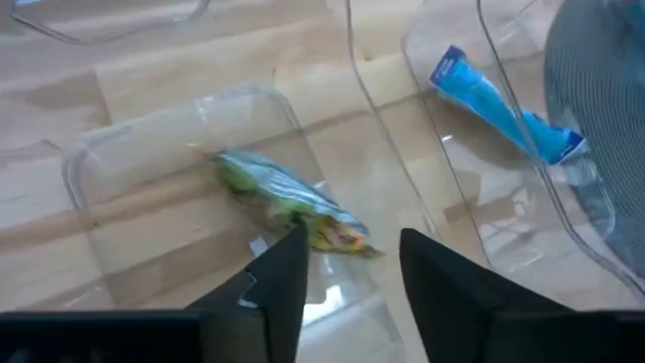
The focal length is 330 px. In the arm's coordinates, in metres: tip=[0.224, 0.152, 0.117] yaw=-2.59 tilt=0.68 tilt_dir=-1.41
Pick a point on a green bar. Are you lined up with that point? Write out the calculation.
Green bar: pixel (287, 200)
Where the gripper would land if it went straight down: (289, 259)
Error right in the image ≈ -0.007 m
Error up in the image ≈ 0.035 m
Image right, in the arm's axes = (cos(yaw), sin(yaw)) = (cos(-2.59), sin(-2.59)) = (-0.852, -0.524)
Image up, in the arm's axes = (-sin(yaw), cos(yaw)) = (0.524, -0.852)
Move = error right · image right + error up · image up = -0.007 · (-0.852, -0.524) + 0.035 · (0.524, -0.852) = (0.024, -0.026) m
New position = tip + move = (0.224, 0.152) + (0.024, -0.026) = (0.248, 0.126) m
Length of the move = √(0.024² + (-0.026)²) = 0.035 m
Lined up (within 0.02 m)? 0.035 ≥ 0.02, so no
